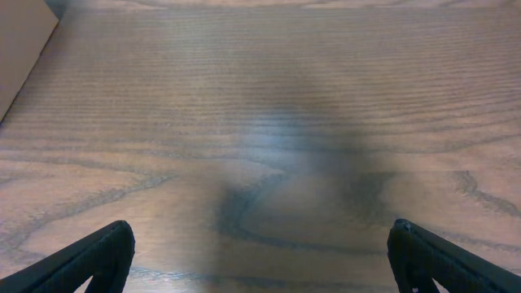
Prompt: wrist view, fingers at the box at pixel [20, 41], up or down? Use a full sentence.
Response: Pointing the TCP at the box at pixel [20, 41] means moving it in the image up.

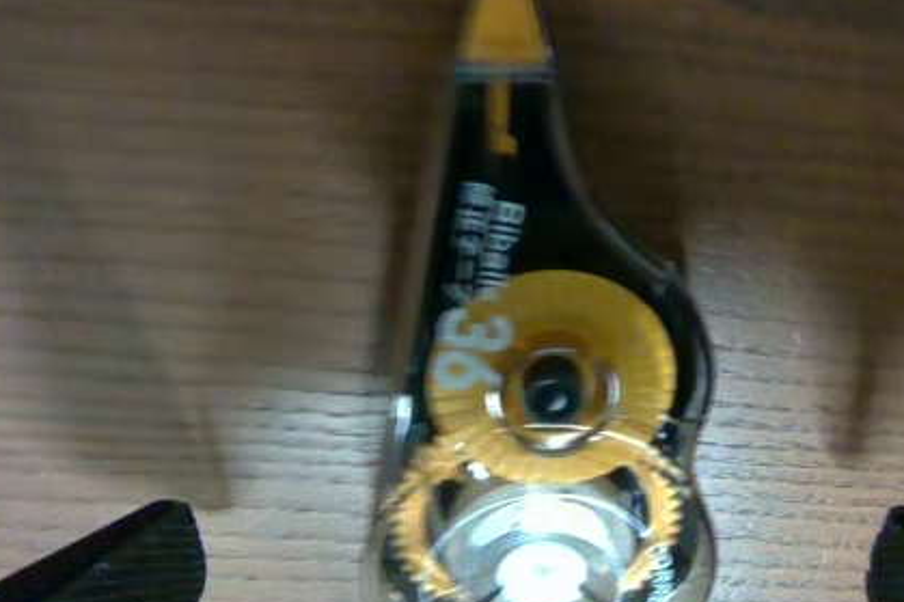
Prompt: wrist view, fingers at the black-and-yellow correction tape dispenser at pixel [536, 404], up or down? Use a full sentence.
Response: Pointing the TCP at the black-and-yellow correction tape dispenser at pixel [536, 404] means moving it in the image up.

